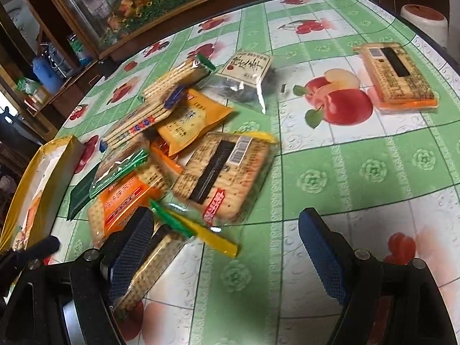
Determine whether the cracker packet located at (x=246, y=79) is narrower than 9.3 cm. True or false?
True
